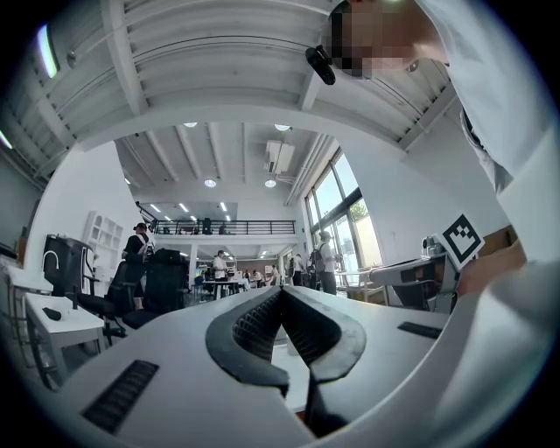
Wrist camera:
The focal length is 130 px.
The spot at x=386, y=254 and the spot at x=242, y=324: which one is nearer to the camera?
the spot at x=242, y=324

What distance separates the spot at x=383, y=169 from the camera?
2.07 m

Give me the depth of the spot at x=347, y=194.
3.53 m

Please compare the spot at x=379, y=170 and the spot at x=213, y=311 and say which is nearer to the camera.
the spot at x=213, y=311

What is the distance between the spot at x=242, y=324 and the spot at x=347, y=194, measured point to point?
4.10 m

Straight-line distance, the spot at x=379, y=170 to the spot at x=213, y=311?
3.14 m

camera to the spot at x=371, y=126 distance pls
1.50 m

